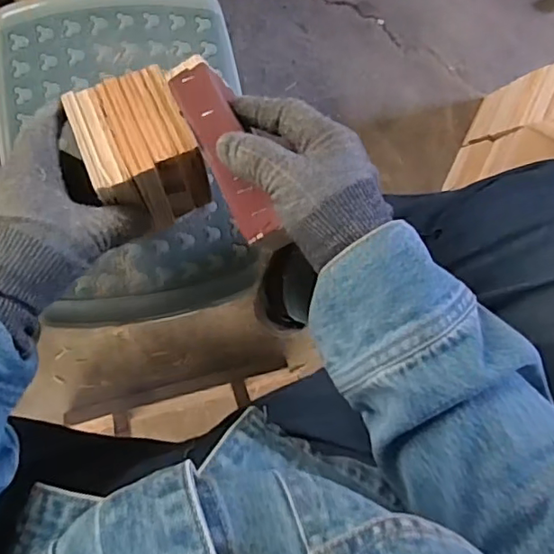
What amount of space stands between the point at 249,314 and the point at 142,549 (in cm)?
58.1

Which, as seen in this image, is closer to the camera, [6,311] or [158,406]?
[6,311]

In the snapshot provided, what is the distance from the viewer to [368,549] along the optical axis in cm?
24.0

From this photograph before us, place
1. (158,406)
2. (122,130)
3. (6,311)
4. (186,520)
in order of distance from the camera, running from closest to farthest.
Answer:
(186,520) < (6,311) < (122,130) < (158,406)

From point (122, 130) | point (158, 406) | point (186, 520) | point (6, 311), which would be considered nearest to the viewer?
point (186, 520)

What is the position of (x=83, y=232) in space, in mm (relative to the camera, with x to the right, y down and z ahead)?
(-127, -30, 363)

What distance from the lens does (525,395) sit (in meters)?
0.36

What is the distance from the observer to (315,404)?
44.7 centimetres

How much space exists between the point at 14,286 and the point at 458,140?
0.74 m

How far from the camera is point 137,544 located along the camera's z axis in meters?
0.25

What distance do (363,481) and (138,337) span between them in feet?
1.55

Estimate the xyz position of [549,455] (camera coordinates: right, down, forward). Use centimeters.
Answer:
(15.2, 9.7, 33.9)

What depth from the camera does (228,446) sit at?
351mm

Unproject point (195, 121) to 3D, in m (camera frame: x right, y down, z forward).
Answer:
(-0.061, -0.115, 0.401)

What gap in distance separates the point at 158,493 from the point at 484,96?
31.81 inches

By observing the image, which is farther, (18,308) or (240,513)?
(18,308)

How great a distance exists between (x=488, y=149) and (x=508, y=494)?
0.59m

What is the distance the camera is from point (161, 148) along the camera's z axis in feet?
1.29

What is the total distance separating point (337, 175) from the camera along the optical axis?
35.7 cm

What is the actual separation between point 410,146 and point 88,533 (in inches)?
29.64

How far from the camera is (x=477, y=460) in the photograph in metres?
0.34

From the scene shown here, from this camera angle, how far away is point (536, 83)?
2.427 feet

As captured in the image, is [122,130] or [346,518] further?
[122,130]
